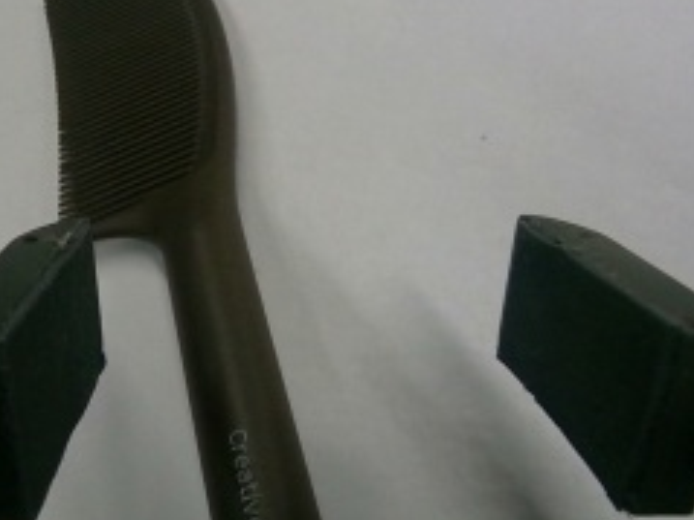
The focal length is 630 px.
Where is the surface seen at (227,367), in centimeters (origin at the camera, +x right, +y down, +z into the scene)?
(-2.2, 2.0, 11.6)

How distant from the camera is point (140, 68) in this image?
170 millimetres

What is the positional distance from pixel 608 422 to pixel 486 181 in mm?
76

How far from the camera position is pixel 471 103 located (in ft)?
0.52

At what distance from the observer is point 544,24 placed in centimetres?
16.8

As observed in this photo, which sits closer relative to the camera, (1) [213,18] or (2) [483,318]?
(2) [483,318]

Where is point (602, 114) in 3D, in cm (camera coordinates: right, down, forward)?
(5.7, -3.3, 15.3)

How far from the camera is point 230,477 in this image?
10.5cm

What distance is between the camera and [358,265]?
0.462 ft

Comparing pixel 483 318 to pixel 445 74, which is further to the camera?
pixel 445 74

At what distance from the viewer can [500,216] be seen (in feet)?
0.47

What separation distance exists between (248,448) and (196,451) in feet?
0.07

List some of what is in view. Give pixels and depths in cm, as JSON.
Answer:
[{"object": "dark comb", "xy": [143, 114], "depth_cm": 15.9}]

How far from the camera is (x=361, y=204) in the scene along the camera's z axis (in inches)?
5.84

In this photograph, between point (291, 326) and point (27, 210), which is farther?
point (27, 210)

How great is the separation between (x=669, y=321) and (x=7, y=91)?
0.18 m

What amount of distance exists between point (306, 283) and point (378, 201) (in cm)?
2.6

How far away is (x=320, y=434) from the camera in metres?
0.12
